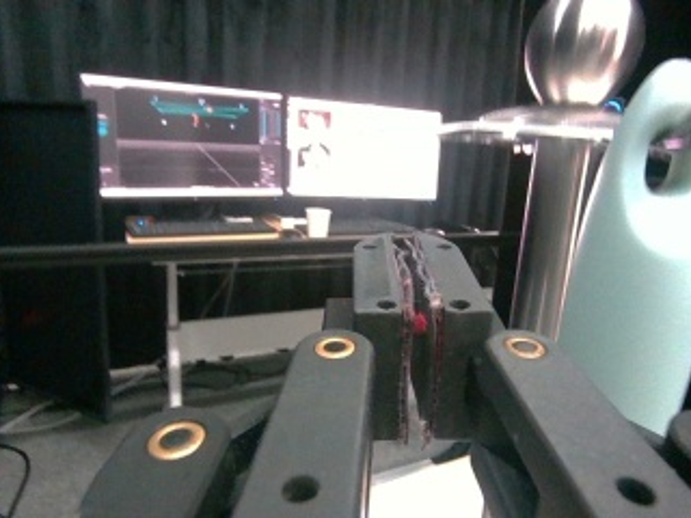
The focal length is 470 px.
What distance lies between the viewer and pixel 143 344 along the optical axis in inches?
77.95

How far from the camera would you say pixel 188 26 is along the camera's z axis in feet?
5.869

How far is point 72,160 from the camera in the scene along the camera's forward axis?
136.9cm

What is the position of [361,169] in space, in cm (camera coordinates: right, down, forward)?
(6.1, -33.2, 174.0)

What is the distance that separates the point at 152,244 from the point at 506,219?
107.8 cm

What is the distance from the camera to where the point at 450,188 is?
2.395 m

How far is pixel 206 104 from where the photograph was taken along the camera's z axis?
1.471 m

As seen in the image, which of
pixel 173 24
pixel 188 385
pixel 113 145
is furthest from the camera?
pixel 188 385

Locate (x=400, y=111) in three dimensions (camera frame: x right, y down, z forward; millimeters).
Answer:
(206, -550, 1740)

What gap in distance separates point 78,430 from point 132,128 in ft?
3.479

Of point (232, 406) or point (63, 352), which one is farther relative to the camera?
point (232, 406)

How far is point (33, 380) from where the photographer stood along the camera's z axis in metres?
1.703

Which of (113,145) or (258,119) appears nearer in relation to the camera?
(113,145)

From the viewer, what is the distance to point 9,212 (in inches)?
60.20

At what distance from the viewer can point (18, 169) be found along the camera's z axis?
1.474m

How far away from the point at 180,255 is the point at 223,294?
88.2 cm

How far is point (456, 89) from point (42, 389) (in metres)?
2.190

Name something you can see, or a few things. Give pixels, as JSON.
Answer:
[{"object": "whisk handle", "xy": [648, 244]}]
